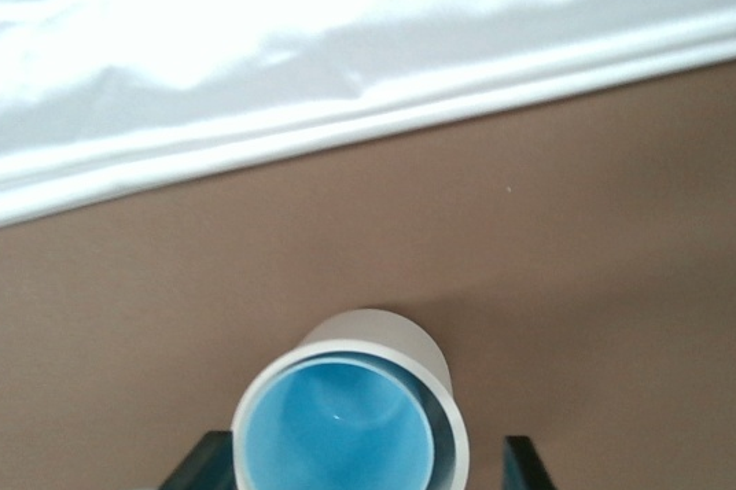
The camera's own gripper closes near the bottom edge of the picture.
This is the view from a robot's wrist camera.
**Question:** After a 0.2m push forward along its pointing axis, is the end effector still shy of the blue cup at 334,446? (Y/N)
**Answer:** N.

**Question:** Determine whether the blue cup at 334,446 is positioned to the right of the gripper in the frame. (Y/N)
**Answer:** N.

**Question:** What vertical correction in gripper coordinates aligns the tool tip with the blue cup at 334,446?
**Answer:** 0.037m down.

